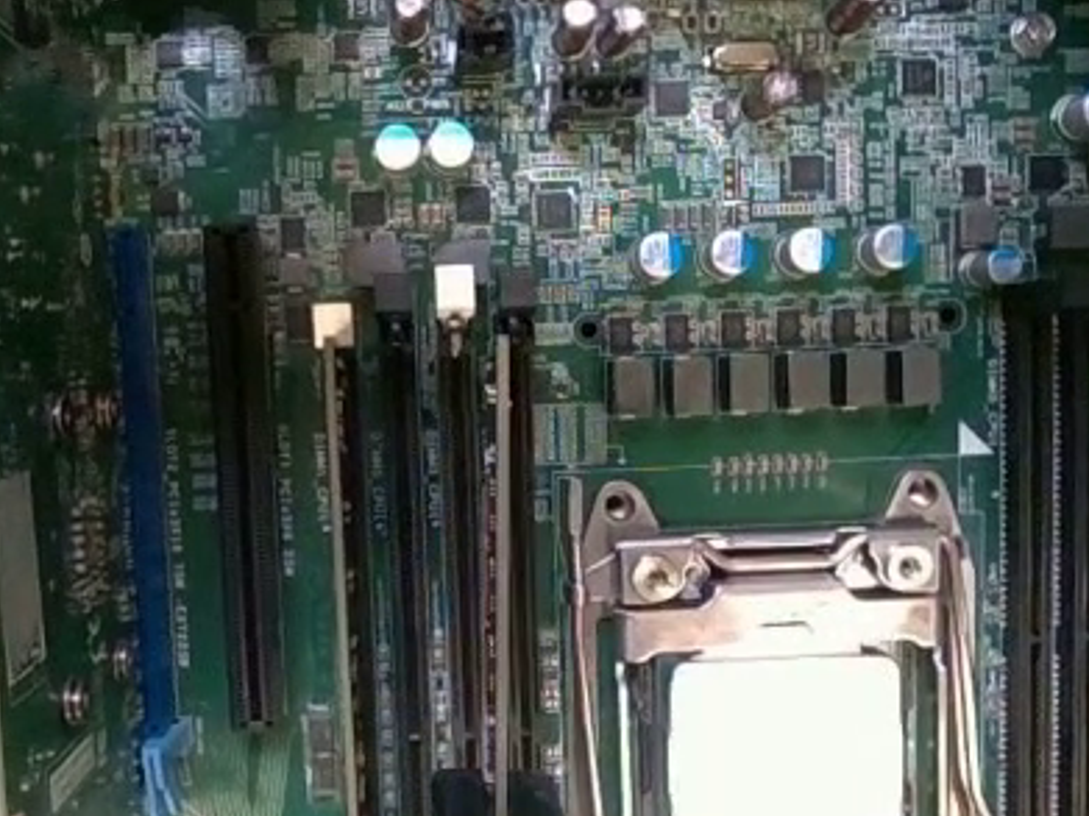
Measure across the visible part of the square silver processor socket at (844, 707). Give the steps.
Physical span: about 6.6 cm
Endpoints: (621, 719), (977, 700)
Span in pixels = sqrt((977 - 621)^2 + (719 - 700)^2) = 357 px
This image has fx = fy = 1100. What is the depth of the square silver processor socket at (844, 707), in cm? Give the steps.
Distance = focal length * physical span / span in pixels = 1100 * 6.6 / 357 = 20.3 cm
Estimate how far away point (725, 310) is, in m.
0.199
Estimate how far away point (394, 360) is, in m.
0.190
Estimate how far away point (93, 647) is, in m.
0.167
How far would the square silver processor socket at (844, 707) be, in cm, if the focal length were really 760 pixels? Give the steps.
Distance = focal length * physical span / span in pixels = 760 * 6.6 / 357 = 14.1 cm
